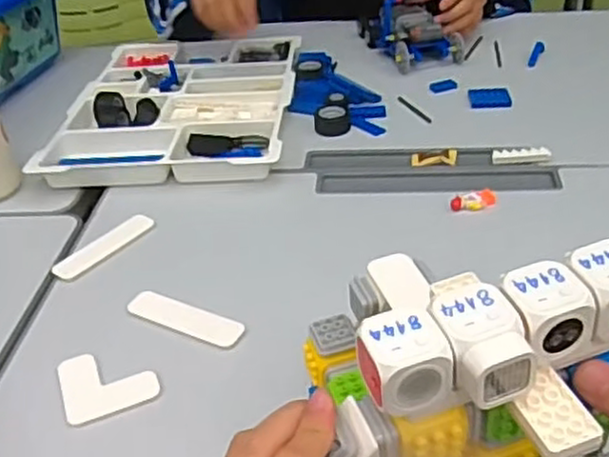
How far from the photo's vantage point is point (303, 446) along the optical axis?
0.27 metres

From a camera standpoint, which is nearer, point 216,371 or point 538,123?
point 216,371

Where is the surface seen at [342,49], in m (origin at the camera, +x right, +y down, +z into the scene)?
(0.056, -0.264, 1.068)

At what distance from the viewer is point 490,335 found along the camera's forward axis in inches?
10.72

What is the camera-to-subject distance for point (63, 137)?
0.81 m

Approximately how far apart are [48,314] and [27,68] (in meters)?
0.54

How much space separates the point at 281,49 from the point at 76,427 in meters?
0.67

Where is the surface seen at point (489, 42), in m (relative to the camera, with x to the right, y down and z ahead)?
(0.269, -0.269, 1.041)

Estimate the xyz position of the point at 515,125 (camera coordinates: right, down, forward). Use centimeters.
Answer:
(24.1, -11.8, 81.9)

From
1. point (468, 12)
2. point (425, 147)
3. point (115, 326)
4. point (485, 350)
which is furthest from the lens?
point (468, 12)

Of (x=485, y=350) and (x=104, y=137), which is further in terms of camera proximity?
(x=104, y=137)

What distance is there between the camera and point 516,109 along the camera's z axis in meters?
0.85

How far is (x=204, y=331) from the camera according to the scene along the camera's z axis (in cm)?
56.7

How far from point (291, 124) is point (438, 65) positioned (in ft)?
0.85

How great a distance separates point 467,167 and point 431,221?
0.378ft

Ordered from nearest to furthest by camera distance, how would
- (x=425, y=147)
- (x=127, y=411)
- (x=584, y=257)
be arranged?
(x=584, y=257), (x=127, y=411), (x=425, y=147)

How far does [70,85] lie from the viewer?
107.7 cm

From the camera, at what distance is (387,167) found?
770mm

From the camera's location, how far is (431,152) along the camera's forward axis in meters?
0.78

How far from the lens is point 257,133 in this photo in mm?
813

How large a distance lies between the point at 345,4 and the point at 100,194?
0.64 metres

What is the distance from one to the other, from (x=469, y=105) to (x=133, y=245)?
444 mm
